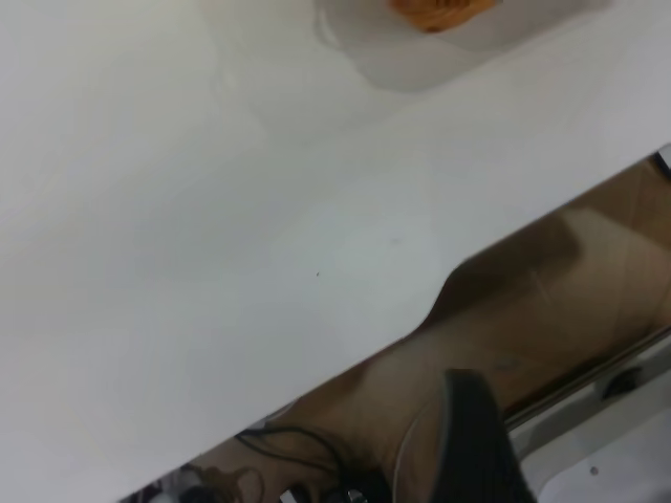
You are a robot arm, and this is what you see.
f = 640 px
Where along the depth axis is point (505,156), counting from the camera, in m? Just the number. 0.411
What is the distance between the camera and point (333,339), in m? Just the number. 0.384
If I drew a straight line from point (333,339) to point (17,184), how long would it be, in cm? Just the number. 21.7
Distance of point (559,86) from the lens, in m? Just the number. 0.420
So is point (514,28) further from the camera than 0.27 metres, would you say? Yes.
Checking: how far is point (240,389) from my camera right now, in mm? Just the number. 378
